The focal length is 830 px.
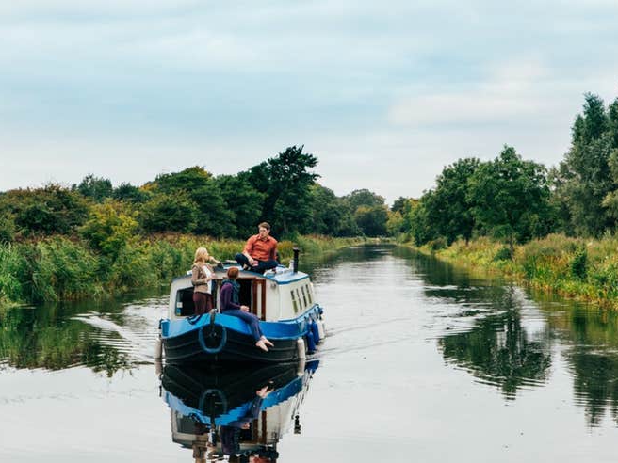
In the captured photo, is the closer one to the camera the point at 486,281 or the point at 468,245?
the point at 486,281

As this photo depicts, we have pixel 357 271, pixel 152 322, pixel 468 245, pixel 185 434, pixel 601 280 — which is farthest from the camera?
pixel 468 245

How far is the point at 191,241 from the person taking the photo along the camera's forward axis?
165 ft

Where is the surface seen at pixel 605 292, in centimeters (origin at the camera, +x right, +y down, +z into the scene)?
(980, 201, 2778)

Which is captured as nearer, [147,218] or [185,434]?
[185,434]

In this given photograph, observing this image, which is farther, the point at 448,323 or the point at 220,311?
the point at 448,323

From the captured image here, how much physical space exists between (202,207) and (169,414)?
61.9 m

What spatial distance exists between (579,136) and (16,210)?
54.4 m

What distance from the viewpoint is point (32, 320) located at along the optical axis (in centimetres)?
2465

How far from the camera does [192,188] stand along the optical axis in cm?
7495

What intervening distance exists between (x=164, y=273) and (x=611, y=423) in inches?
1289

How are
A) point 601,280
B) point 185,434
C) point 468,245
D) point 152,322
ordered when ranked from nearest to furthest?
point 185,434, point 152,322, point 601,280, point 468,245

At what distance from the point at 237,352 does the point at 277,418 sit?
12.2ft

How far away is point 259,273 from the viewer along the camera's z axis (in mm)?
17589

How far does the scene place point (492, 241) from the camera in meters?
67.5

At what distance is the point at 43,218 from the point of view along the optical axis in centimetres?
4385

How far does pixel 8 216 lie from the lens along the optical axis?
1529 inches

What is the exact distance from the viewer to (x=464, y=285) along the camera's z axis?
3976cm

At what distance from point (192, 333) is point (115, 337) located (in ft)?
21.1

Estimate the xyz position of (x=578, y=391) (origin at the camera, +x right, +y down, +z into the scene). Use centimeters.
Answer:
(460, 272, 1430)

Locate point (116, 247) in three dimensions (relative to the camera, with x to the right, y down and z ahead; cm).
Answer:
(-811, 69, 3481)

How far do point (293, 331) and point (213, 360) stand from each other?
182 cm

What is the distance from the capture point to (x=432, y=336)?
22136 millimetres
